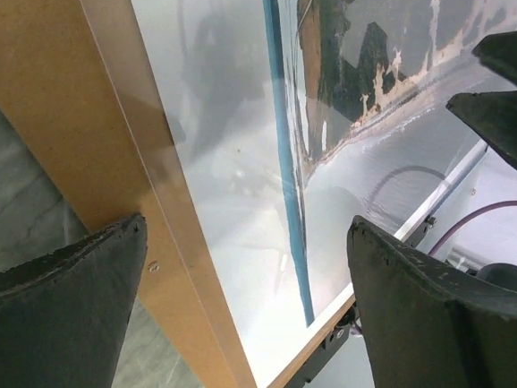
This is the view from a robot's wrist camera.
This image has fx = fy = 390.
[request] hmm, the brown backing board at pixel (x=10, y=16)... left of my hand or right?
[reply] Left, that's it.
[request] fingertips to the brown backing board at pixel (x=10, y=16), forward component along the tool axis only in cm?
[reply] 1.2 cm along the approach axis.
